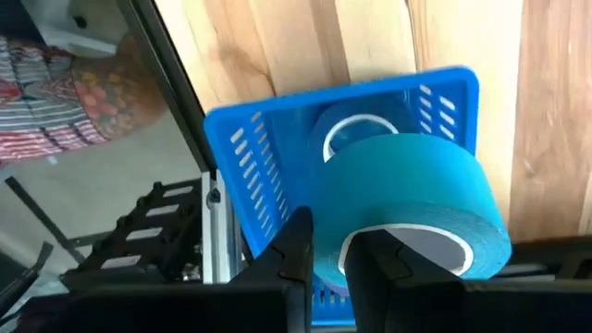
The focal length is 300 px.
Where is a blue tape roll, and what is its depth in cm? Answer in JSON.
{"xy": [406, 200], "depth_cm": 8.2}
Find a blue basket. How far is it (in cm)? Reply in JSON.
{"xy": [250, 139], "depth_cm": 16.7}
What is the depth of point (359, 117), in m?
0.17
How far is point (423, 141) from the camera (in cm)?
9.6
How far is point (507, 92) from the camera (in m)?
0.17
